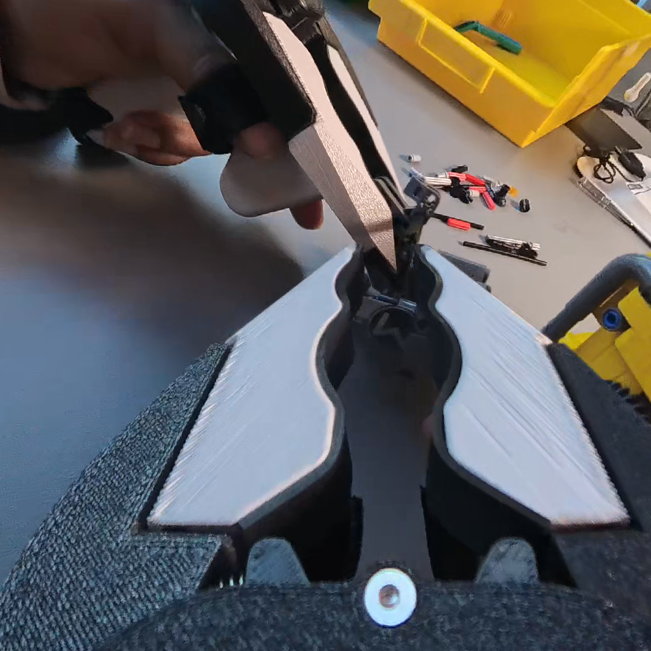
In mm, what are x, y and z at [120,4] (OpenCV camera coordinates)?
(-71, -116, 173)

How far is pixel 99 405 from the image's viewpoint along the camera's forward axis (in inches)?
7.23

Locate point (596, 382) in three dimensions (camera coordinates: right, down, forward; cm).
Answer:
(5.0, 1.0, 7.9)

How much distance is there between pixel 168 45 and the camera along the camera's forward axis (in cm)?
17.0

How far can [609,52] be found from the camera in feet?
1.06

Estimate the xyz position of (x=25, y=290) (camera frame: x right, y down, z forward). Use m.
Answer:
(-0.114, -0.015, 0.203)

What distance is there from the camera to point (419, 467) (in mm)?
197

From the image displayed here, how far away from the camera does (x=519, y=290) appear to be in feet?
0.92

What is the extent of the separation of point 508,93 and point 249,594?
16.49 inches

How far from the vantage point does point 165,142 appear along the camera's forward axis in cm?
21.4

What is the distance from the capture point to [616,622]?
47 millimetres

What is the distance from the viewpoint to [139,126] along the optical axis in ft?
0.69

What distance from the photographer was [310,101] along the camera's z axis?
158mm
